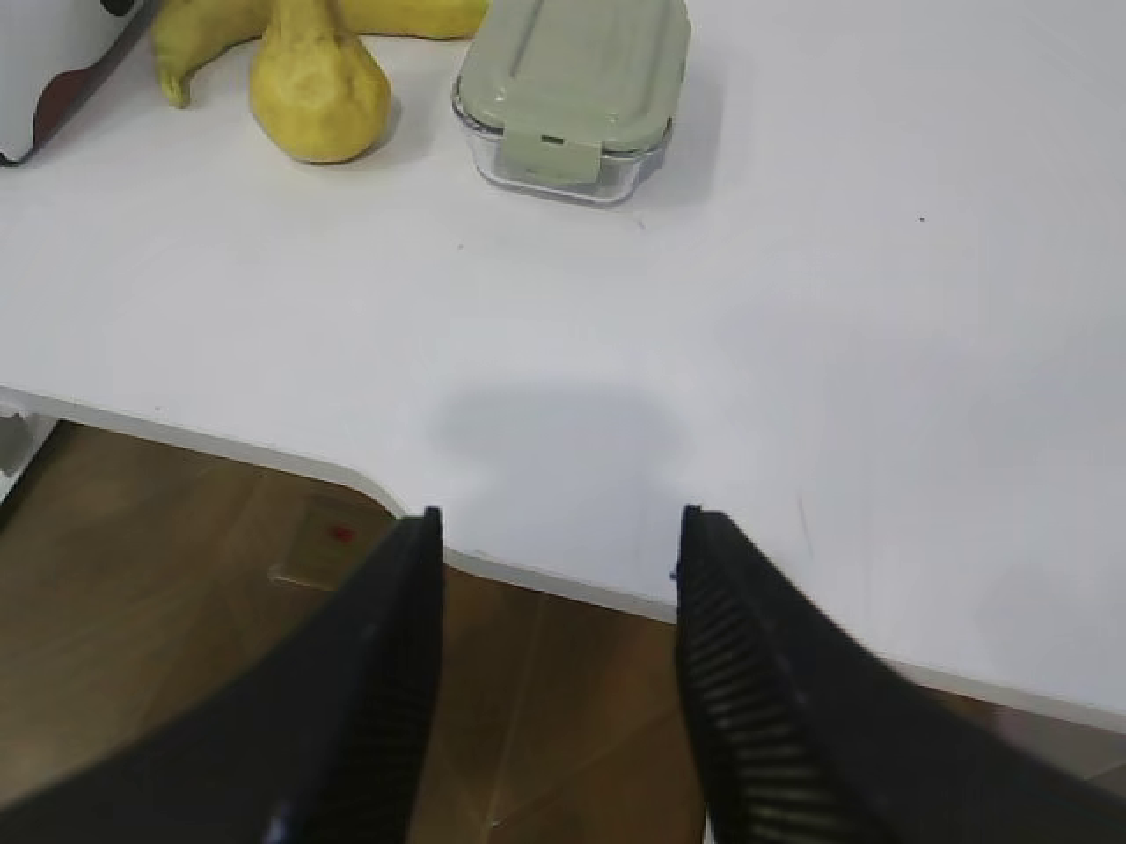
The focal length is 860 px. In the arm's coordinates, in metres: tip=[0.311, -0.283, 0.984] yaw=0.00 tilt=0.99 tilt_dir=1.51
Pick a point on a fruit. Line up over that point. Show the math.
Fruit: at (319, 87)
Where the gripper would land: (494, 780)
Error right in the image ≈ -0.091 m
Error up in the image ≈ 0.292 m
Image right, in the arm's axes = (cos(yaw), sin(yaw)) = (cos(0.00), sin(0.00)) = (1.000, 0.000)
Image up, in the arm's axes = (-sin(yaw), cos(yaw)) = (0.000, 1.000)
Move = error right · image right + error up · image up = -0.091 · (1.000, 0.000) + 0.292 · (0.000, 1.000) = (-0.091, 0.292) m
Goal = tip + move = (0.311, -0.283) + (-0.091, 0.292) = (0.220, 0.009) m
Length of the move = √((-0.091)² + 0.292²) = 0.306 m
Lined up before the move (within 0.02 m)? 0.306 ≥ 0.02, so no
